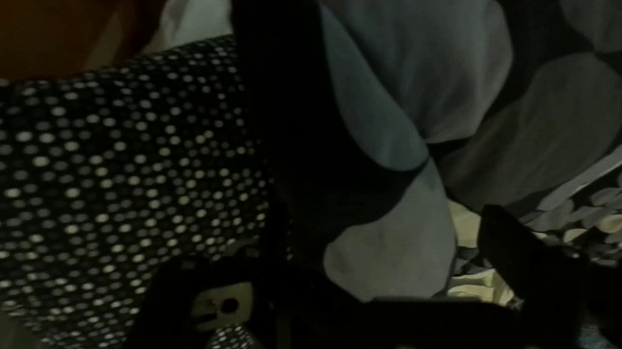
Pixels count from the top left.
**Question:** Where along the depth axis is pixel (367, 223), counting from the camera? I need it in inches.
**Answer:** 6.2 inches

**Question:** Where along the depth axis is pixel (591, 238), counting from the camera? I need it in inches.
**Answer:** 27.2 inches

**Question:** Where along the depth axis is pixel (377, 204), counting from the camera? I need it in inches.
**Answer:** 5.9 inches

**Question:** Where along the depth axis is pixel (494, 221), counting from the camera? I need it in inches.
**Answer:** 5.7 inches

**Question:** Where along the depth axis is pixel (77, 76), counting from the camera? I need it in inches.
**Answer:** 7.2 inches

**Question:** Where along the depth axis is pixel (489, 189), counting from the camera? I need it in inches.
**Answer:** 9.0 inches

